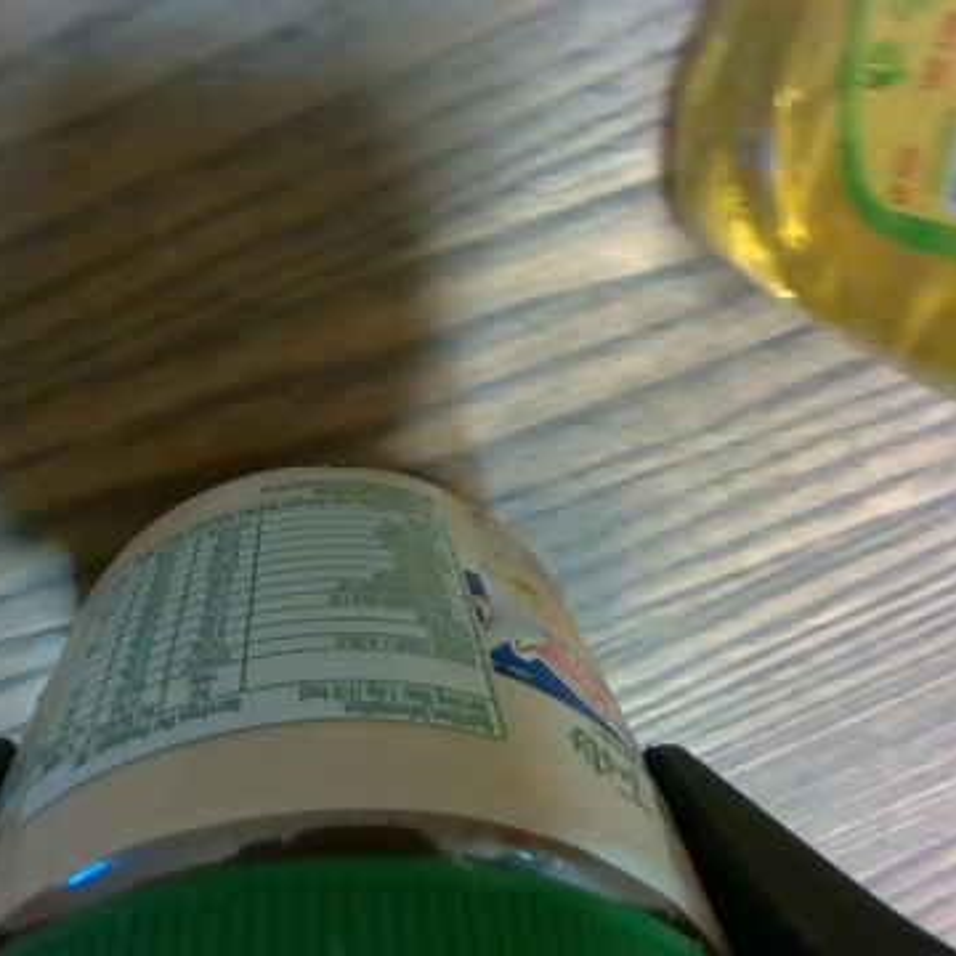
The green ribbed lid appears at a camera distance of 5.7 cm.
